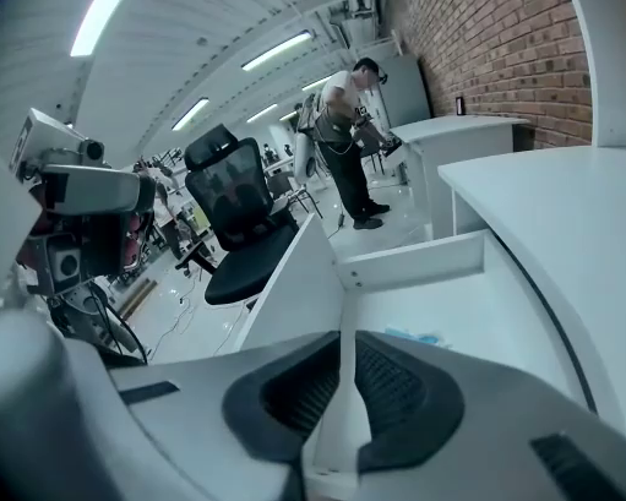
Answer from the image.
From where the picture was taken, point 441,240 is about 272 mm away.
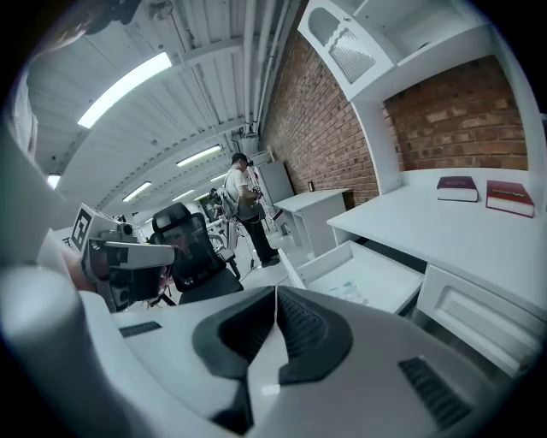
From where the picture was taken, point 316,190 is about 1797 mm away.
